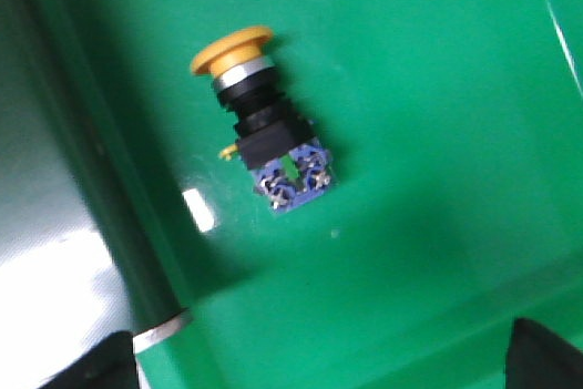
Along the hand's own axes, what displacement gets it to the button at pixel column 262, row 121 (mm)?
26 left, 29 up and 134 forward

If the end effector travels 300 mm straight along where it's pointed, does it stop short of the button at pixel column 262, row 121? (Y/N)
N.

